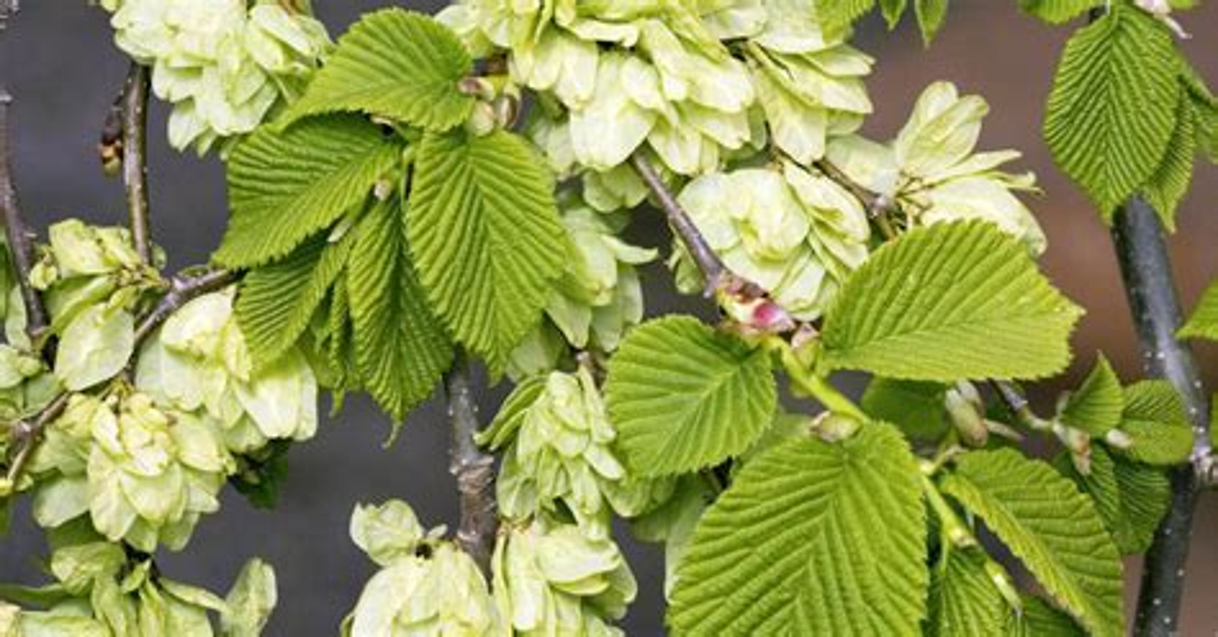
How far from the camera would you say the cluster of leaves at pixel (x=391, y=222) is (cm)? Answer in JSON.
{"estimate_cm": 50.7}
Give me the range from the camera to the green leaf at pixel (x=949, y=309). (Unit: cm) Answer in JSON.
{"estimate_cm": 47.2}
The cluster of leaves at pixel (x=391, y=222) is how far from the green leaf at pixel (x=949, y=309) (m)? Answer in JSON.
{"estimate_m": 0.101}
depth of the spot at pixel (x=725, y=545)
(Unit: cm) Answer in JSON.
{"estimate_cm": 46.1}
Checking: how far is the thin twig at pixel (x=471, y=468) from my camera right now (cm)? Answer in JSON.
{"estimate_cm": 52.5}
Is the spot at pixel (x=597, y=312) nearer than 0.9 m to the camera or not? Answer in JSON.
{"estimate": true}
